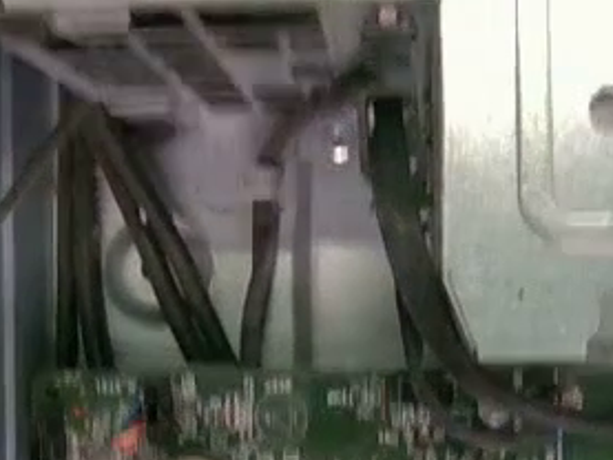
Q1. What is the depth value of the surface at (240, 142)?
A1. 22.7 cm

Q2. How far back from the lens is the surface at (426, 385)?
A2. 20.3 cm

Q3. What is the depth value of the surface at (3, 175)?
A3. 20.7 cm

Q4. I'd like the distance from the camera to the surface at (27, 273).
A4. 21.8 cm

